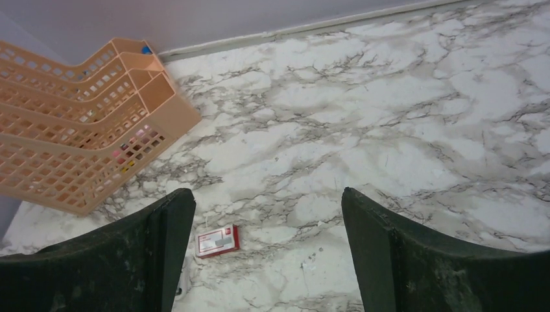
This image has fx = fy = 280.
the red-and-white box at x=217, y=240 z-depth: 44 centimetres
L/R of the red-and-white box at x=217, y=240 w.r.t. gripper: left
